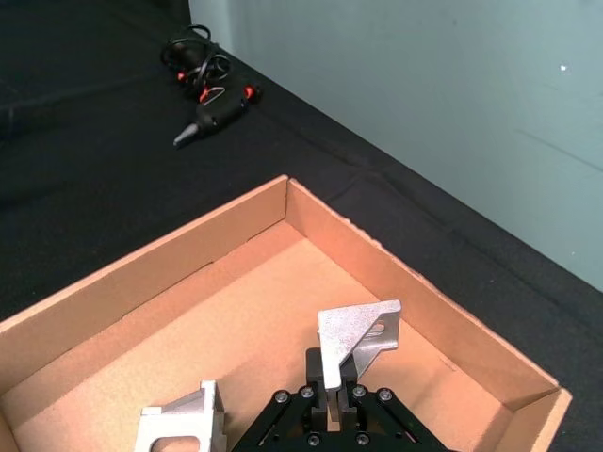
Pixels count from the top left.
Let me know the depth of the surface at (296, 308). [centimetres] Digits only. 23.4
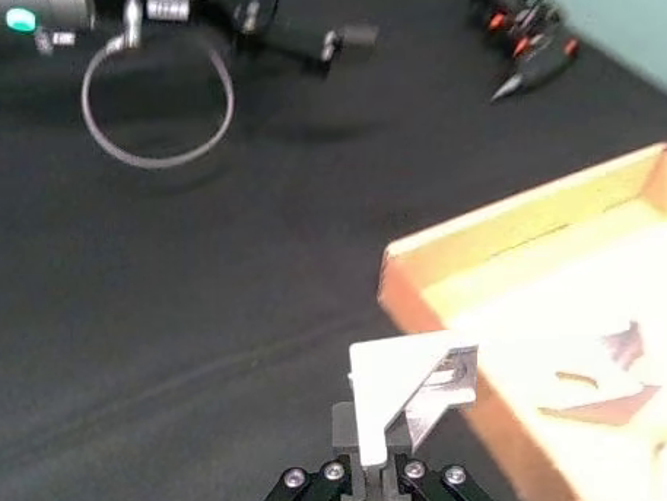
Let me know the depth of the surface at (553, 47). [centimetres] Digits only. 45.7
